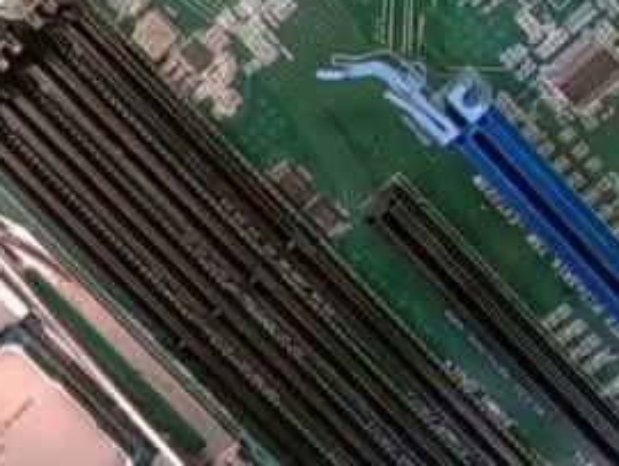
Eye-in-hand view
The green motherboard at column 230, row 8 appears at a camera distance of 16.8 cm.
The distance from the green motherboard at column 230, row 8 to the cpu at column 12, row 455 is 10.5 cm.
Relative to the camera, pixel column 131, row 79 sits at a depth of 16.9 cm.
